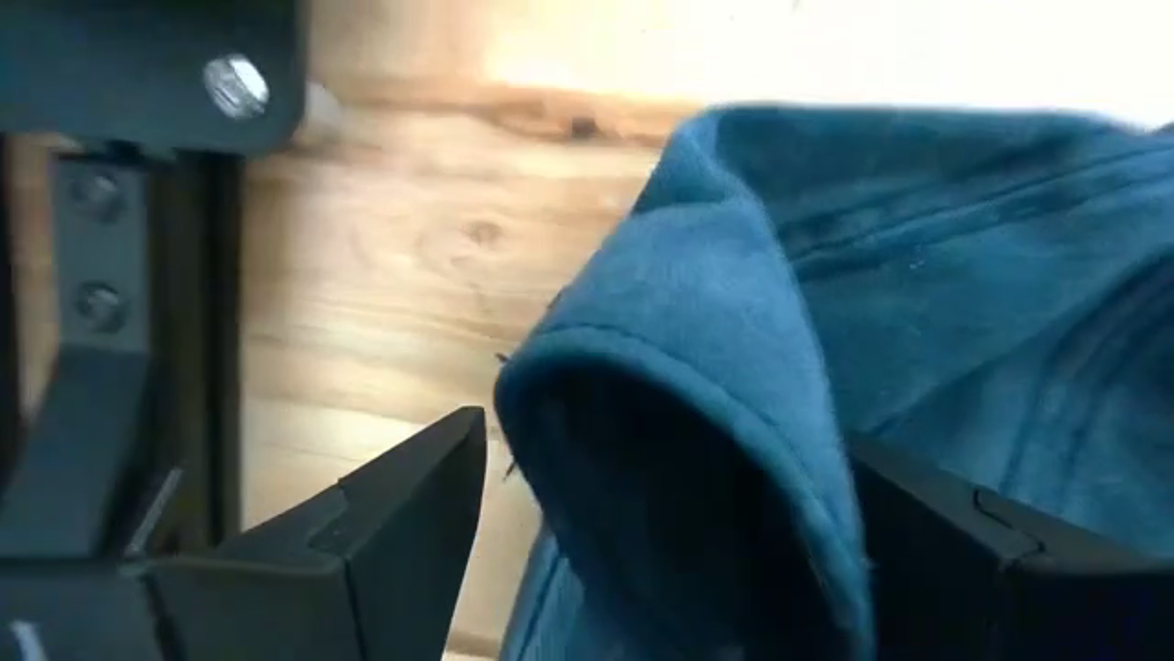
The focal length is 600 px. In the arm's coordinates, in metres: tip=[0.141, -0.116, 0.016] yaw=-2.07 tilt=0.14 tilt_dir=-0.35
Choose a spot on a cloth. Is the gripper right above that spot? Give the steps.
Cloth: at (883, 274)
Spot straight below the gripper: (636, 383)
Gap right in the picture ≈ 0.050 m
Gap up in the picture ≈ 0.029 m
Picture right, in the arm's axes = (cos(yaw), sin(yaw)) = (cos(-2.07), sin(-2.07)) = (-0.479, -0.878)
Picture up, in the arm's axes = (-sin(yaw), cos(yaw)) = (0.878, -0.479)
Move = gap right × picture right + gap up × picture up = 0.050 × (-0.479, -0.878) + 0.029 × (0.878, -0.479) = (0.002, -0.058) m
New position = tip + move = (0.141, -0.116) + (0.002, -0.058) = (0.143, -0.174) m
Distance to move = √(0.002² + (-0.058)²) = 0.058 m
Lined up (within 0.02 m)? 0.058 ≥ 0.02, so no
